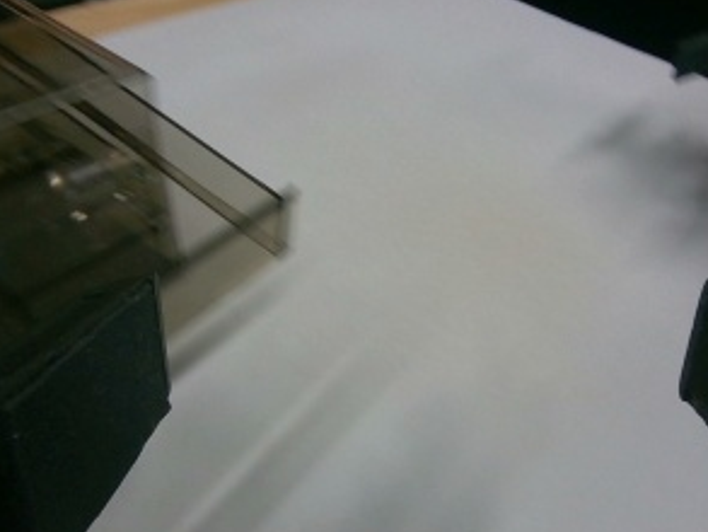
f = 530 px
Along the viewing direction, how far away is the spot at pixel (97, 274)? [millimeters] 221
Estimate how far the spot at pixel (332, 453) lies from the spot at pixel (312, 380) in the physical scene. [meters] 0.03
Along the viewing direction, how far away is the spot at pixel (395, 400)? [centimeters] 24
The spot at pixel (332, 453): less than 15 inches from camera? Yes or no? Yes
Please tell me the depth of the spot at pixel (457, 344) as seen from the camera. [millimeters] 261
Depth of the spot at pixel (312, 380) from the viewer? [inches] 9
